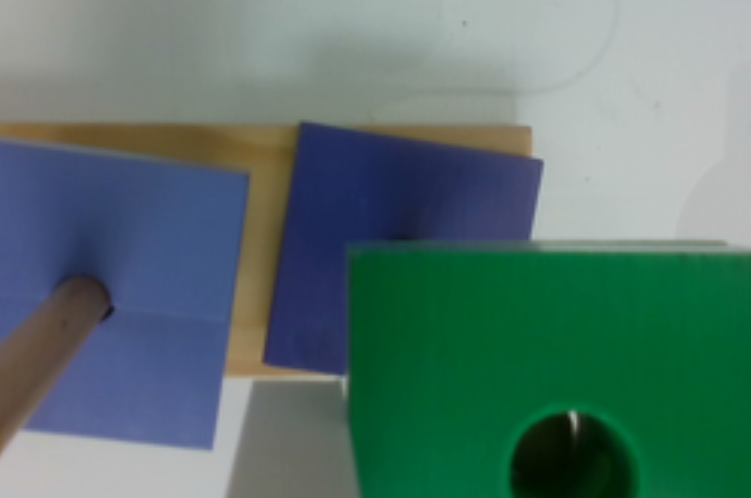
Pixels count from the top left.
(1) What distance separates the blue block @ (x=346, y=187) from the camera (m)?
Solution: Estimated at 0.290 m.
